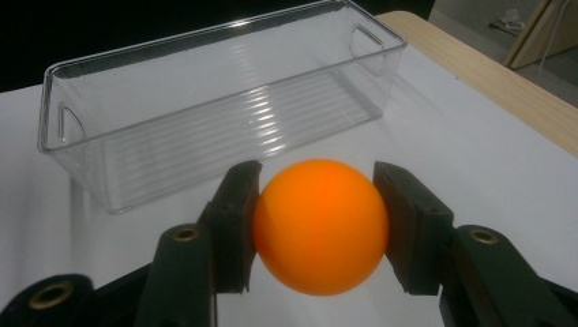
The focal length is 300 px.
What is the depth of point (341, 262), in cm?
7.2
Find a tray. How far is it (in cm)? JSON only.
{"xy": [173, 81], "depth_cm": 26.6}
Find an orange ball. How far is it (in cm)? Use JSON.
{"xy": [319, 217], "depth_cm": 7.0}
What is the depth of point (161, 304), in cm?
4.7
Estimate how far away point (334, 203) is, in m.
0.070
